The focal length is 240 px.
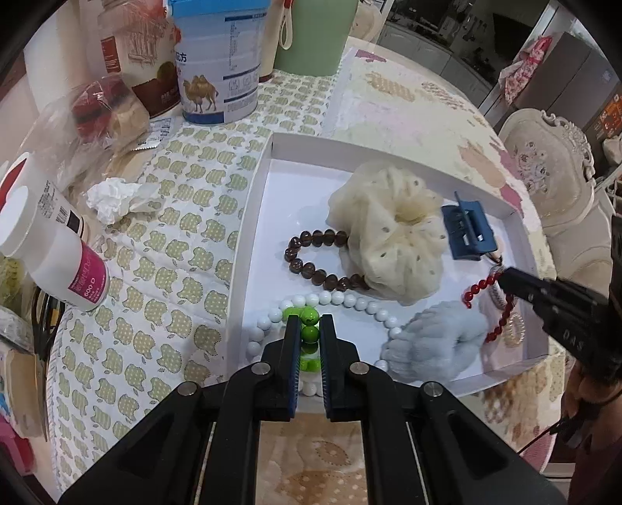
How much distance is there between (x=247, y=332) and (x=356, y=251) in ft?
0.300

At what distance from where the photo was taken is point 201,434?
5.4 centimetres

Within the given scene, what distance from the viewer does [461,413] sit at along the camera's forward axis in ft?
0.163

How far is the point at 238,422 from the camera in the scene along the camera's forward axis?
51mm

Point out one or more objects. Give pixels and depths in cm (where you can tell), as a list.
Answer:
- cream scrunchie (389, 241): 15.8 cm
- white tray (257, 202): 17.8 cm
- crumpled tissue (113, 194): 14.1 cm
- white bead bracelet (342, 300)
- brown bead bracelet (311, 268)
- green bead bracelet (310, 332)

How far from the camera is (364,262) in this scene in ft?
0.502

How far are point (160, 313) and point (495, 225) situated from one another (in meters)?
0.389

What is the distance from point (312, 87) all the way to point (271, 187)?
0.740ft

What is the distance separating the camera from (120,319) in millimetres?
134

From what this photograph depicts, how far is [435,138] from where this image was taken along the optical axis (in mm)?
308

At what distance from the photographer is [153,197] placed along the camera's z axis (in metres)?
0.171

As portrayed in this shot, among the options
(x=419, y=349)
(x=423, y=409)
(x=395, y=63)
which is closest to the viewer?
(x=423, y=409)

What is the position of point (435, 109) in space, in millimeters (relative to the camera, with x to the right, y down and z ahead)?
(254, -309, 369)

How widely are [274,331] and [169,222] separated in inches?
4.88

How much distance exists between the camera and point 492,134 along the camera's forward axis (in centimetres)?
42.3

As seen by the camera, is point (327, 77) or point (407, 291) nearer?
point (407, 291)

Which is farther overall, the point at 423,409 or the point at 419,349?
the point at 419,349

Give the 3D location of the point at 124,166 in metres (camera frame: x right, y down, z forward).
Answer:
(-0.200, -0.101, 0.184)
